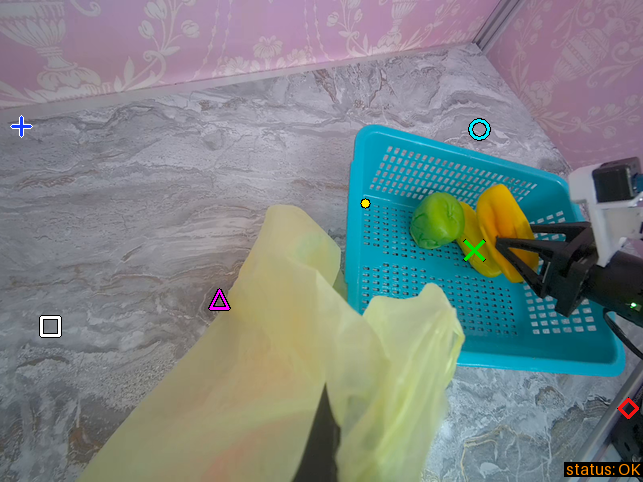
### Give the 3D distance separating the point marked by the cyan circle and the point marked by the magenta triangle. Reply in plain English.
582 mm or so.

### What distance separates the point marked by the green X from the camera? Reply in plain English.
It's 387 mm away.

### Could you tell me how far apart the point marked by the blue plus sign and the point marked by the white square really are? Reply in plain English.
Roughly 244 mm in a straight line.

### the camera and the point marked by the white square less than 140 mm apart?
no

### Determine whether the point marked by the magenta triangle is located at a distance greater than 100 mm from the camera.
yes

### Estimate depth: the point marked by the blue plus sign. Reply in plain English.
Somewhere near 364 mm.

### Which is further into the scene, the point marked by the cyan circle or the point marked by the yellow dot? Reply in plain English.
The point marked by the cyan circle is the more distant one.

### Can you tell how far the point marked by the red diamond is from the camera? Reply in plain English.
That's 387 mm.

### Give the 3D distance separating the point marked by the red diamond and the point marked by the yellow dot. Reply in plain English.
It's about 504 mm.

